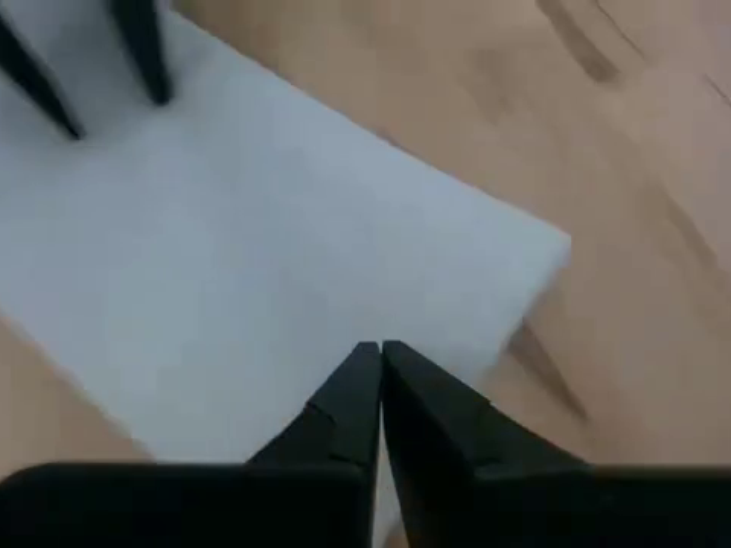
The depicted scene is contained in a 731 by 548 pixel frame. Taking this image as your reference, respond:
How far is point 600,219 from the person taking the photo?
155mm

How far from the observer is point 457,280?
0.148 metres

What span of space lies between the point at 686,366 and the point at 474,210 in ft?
0.236

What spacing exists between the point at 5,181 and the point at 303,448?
0.529 feet

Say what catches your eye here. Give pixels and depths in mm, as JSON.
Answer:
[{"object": "napkin", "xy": [221, 261], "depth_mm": 150}]

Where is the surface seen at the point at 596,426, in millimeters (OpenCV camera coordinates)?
(61, 41, 136)

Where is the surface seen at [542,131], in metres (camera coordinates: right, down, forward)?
(0.057, -0.046, 0.165)

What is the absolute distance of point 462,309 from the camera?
145 mm

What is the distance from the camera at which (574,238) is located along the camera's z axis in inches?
6.01

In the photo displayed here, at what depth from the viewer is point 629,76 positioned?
171 millimetres

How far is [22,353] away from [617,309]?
0.177 m

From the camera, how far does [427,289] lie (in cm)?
14.7

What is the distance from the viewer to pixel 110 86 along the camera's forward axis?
0.171 m

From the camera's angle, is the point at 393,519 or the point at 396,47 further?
the point at 396,47

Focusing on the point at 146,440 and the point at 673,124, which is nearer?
the point at 146,440

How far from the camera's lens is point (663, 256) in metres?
0.151

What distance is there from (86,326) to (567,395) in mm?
142

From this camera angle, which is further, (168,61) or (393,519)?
(168,61)
